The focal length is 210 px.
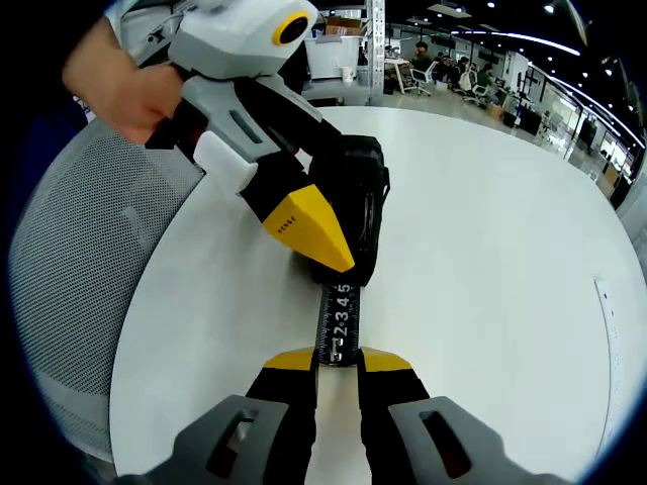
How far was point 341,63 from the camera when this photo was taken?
79.2 cm

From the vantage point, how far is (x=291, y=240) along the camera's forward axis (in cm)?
9.6

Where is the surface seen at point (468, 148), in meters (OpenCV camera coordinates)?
(0.230, -0.168, 0.279)

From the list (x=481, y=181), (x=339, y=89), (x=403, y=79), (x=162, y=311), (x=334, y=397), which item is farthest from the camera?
(x=403, y=79)

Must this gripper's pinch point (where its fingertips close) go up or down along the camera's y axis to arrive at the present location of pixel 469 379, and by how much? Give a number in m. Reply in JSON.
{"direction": "down", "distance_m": 0.026}

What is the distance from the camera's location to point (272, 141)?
90mm

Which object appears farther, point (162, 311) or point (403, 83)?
point (403, 83)

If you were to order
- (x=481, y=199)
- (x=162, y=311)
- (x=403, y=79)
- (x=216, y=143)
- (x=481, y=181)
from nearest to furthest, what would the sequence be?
(x=216, y=143) → (x=162, y=311) → (x=481, y=199) → (x=481, y=181) → (x=403, y=79)

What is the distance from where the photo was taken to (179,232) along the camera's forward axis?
198 millimetres

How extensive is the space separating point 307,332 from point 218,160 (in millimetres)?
113

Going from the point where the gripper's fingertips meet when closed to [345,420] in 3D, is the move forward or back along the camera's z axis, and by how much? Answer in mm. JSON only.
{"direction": "back", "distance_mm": 30}

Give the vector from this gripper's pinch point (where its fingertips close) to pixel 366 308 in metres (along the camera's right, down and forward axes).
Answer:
(0.019, -0.020, 0.015)

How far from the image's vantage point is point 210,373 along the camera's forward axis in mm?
114

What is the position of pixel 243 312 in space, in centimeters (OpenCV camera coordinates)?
(-6.5, 4.8, 14.2)

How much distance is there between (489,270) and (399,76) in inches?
181.08

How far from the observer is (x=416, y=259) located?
0.16 m

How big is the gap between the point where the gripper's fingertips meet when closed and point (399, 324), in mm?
43

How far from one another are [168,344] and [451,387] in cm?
21.2

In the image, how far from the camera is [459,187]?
0.699 ft

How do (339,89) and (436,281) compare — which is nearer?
(436,281)

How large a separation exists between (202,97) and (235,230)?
0.14 meters

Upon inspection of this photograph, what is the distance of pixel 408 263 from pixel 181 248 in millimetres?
219

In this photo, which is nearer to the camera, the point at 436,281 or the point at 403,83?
the point at 436,281

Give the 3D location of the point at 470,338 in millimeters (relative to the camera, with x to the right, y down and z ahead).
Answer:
(97, 64, 117)

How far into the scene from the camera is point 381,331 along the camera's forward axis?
129 millimetres

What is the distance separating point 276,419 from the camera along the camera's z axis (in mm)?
47

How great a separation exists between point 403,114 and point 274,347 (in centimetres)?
45.7
